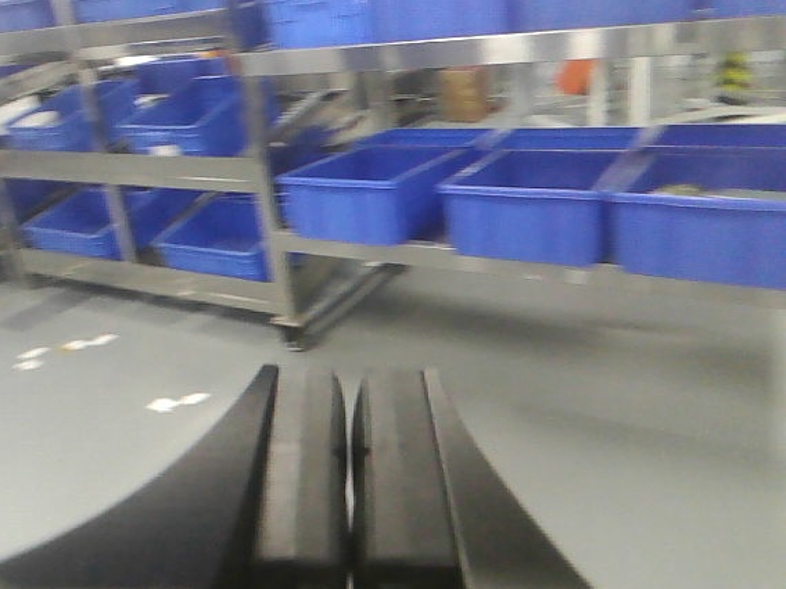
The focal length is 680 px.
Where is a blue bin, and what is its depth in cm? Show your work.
Location: (526, 204)
Opposite edges: (445, 208), (603, 208)
Span in the image = 603 − 445 = 158 px
Physical span ≈ 34.0 cm
Depth = focal length × physical span / span in the image = 680 × 34.0 / 158 = 146.3 cm
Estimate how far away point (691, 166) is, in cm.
166.3
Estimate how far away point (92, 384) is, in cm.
206.6
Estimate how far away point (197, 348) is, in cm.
219.5
